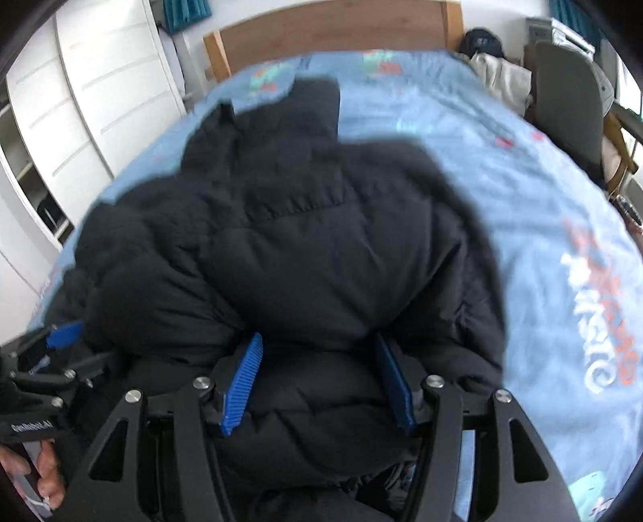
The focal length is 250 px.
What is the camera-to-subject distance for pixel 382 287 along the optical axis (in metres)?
0.109

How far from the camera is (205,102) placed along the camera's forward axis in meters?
0.984

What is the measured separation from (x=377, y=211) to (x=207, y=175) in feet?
0.887

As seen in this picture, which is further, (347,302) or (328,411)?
(347,302)

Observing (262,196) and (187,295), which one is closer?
(187,295)

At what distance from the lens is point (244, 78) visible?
3.211 ft

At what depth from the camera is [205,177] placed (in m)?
0.287

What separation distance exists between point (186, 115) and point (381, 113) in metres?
1.096

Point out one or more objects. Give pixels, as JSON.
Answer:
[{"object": "bed", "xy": [542, 240]}]

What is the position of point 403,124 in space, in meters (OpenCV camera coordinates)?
(0.164, -0.281, 0.395)

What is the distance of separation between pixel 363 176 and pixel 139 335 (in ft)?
0.485

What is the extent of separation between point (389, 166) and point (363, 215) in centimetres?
4.8

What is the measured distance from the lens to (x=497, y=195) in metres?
0.237

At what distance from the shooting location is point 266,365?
0.358 ft

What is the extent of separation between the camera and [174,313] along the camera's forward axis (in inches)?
4.12

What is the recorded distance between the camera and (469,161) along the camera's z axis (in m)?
0.291

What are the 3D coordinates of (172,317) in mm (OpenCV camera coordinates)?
(-71, 23, 103)

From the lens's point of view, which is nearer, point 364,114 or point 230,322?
point 230,322
